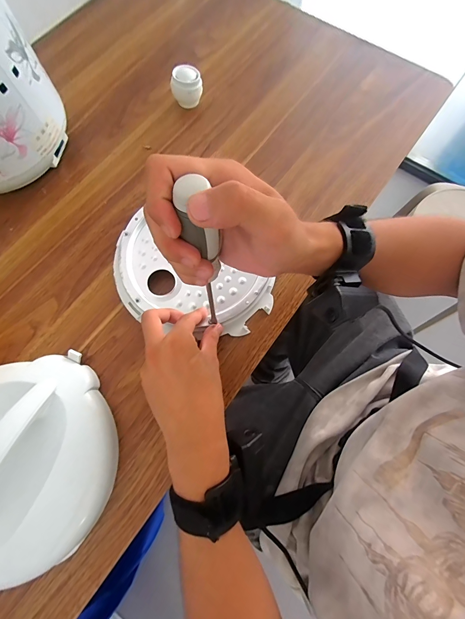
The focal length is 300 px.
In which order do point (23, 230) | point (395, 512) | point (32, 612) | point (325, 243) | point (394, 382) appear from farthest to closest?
1. point (394, 382)
2. point (23, 230)
3. point (32, 612)
4. point (395, 512)
5. point (325, 243)

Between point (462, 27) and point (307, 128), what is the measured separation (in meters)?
0.855

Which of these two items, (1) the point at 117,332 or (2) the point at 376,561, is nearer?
(2) the point at 376,561

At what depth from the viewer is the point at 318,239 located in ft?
0.706

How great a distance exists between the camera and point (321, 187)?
413 millimetres

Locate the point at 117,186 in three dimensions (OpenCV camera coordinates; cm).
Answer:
(-15.9, -17.1, 41.2)

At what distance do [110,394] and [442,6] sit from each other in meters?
1.242

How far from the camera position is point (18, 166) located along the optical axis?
36.9 cm

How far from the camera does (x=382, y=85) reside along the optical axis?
0.464 meters

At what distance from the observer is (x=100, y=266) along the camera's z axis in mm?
378

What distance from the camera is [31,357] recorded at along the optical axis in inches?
13.46

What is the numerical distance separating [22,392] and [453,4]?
4.217 ft

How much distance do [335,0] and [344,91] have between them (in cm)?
87.9

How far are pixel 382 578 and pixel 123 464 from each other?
0.808 feet

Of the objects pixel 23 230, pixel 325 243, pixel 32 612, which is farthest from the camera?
pixel 23 230

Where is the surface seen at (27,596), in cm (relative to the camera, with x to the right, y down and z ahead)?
(-19.4, 27.3, 28.1)

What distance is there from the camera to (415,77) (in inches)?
18.35

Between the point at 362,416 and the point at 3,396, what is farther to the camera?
the point at 362,416

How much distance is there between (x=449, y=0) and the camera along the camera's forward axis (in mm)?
770

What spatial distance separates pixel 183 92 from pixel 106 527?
552 mm

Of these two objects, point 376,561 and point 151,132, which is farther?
point 151,132

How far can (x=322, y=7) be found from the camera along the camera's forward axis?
1.083 meters

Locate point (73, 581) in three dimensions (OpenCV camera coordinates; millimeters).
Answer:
(-153, 261, 284)
